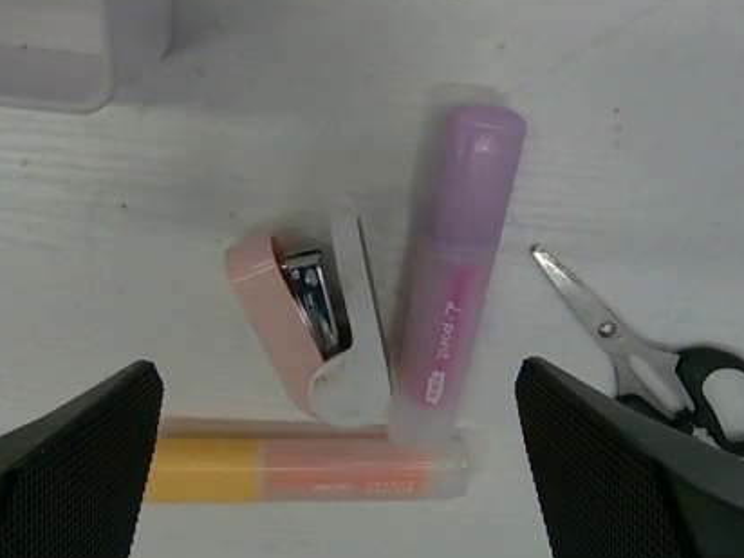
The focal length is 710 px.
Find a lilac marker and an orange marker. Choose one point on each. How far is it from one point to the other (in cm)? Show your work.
Lilac marker: at (481, 143), depth ≈ 20.1 cm
Orange marker: at (195, 468), depth ≈ 24.2 cm
Gap across the image ≈ 13.7 cm
Depth gap = 24.2 - 20.1 = 4.1 cm
Straight-line distance = sqrt(gap across the image^2 + depth gap^2) = sqrt(13.7^2 + 4.1^2) = 14.3 cm
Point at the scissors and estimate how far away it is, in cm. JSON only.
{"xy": [685, 369], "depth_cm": 24.5}
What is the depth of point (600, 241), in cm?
23.0
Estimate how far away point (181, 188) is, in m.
0.22
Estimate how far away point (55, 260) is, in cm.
23.0
